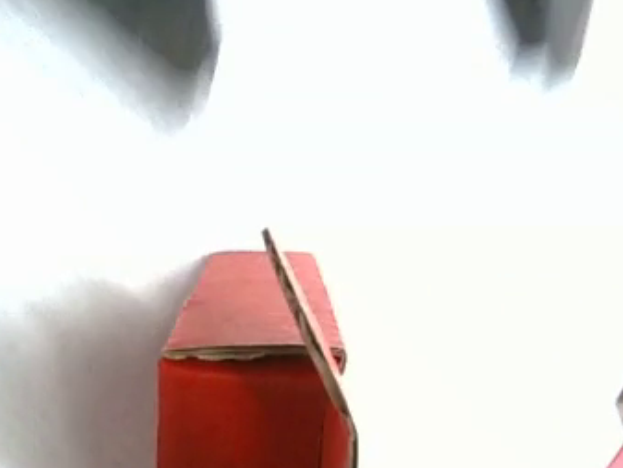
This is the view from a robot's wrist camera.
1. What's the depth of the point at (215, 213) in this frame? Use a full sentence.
The distance between the lens and the point at (215, 213) is 17.2 cm.
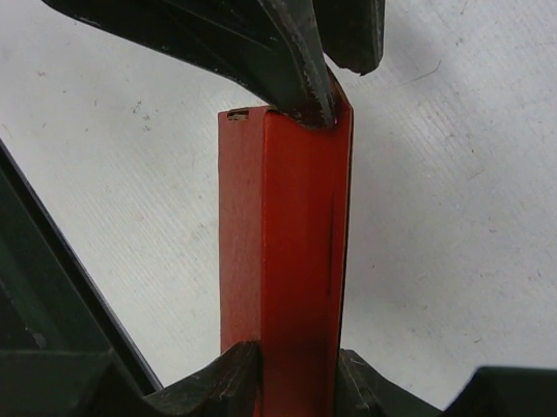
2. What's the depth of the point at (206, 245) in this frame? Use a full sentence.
The distance between the lens and the point at (206, 245) is 28.9 cm.
